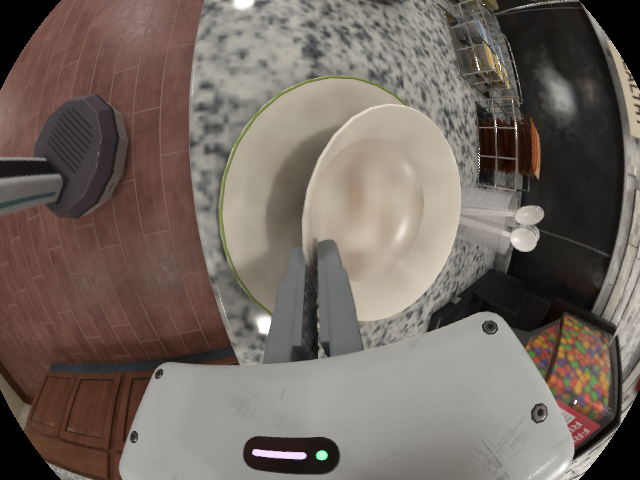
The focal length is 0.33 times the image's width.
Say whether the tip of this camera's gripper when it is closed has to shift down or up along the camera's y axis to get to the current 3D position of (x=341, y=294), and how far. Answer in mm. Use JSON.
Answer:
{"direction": "down", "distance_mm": 18}

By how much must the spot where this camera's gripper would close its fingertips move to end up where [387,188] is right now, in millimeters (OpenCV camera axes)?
(60, -47, 26)

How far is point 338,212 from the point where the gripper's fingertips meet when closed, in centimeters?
3.0

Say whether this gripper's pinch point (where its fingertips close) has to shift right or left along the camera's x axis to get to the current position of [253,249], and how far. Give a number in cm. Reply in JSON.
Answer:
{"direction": "left", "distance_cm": 4.4}

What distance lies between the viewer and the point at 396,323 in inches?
10.72

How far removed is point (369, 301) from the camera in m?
0.156

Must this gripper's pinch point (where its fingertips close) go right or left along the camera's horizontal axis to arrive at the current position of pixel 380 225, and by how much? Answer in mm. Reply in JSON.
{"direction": "right", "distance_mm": 55}

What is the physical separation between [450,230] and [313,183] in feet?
0.475

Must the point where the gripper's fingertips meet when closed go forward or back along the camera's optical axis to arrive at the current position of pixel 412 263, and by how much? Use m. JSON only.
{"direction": "forward", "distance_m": 0.036}

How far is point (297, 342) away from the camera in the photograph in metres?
0.065

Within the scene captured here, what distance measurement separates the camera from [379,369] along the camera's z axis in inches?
1.48

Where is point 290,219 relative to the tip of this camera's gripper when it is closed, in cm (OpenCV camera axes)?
(-1.9, -1.8, 0.8)

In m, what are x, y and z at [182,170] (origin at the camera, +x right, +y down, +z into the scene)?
(-0.642, -0.324, 0.814)

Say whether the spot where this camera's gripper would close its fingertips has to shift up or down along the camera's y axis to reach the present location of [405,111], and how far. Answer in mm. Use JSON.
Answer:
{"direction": "up", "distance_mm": 84}

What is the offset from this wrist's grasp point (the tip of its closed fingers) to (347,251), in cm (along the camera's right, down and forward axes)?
(2.4, 0.6, 2.4)

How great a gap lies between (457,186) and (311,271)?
0.481 feet

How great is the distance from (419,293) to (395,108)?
0.145 m

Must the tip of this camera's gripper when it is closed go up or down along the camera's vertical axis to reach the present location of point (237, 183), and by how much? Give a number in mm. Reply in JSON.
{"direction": "up", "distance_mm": 39}

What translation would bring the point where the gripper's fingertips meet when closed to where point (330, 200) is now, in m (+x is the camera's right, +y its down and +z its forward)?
(0.010, -0.031, 0.005)

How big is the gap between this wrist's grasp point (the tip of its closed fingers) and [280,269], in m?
0.036
